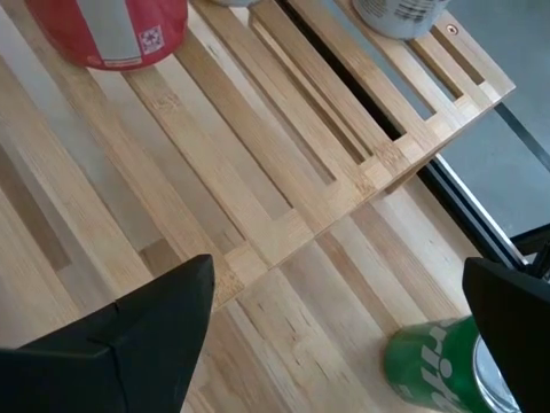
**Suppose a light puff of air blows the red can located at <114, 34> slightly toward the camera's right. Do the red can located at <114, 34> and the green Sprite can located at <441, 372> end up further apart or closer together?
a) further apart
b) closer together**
b) closer together

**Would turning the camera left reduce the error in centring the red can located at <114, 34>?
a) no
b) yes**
b) yes

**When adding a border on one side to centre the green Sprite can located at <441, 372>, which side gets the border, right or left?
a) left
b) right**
b) right

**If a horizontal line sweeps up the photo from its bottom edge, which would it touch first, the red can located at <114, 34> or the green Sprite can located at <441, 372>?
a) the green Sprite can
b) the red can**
a) the green Sprite can

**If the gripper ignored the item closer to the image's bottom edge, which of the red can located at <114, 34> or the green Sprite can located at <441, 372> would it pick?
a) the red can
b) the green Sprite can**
a) the red can

